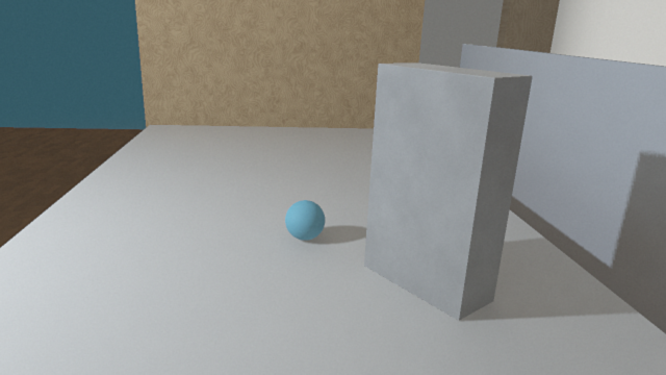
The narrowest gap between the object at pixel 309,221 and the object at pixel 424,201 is 3.3 inches.
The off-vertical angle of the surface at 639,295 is 0 deg.
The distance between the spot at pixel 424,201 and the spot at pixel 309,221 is 7.5 inches.
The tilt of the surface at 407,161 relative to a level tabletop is 90 deg.
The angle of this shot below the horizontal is 19 deg.
